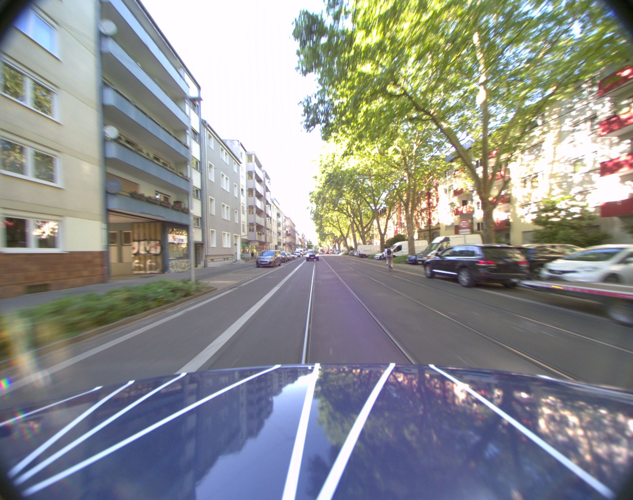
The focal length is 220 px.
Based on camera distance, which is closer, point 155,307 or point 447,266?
point 155,307

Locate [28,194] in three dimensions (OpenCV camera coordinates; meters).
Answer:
(-10.97, -2.20, 8.44)

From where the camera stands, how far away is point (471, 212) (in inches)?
1165

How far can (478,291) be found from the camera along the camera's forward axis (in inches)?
351

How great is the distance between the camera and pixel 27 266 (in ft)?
27.3

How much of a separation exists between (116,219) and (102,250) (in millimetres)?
3868

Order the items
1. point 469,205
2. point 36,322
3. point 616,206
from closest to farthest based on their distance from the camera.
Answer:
point 36,322
point 616,206
point 469,205

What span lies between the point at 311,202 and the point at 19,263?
4259 centimetres

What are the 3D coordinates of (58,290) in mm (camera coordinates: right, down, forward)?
(-10878, 1582, 9314)

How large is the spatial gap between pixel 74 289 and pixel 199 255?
11.2m

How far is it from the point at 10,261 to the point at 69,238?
211 centimetres

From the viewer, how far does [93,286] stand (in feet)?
35.2

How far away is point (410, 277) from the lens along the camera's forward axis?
1340 cm

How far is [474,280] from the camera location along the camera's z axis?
314 inches

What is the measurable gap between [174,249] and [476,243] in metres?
24.3

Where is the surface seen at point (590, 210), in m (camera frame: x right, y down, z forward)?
(21.01, -3.20, 17.12)

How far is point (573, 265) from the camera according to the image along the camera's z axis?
27.0 ft

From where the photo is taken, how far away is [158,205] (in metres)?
14.6

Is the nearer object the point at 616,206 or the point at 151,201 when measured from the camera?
the point at 151,201

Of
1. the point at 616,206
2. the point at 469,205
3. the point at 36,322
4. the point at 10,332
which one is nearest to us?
the point at 10,332

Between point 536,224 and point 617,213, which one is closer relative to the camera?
point 617,213

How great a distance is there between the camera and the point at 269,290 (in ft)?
33.0

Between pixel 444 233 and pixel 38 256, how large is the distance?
140 ft
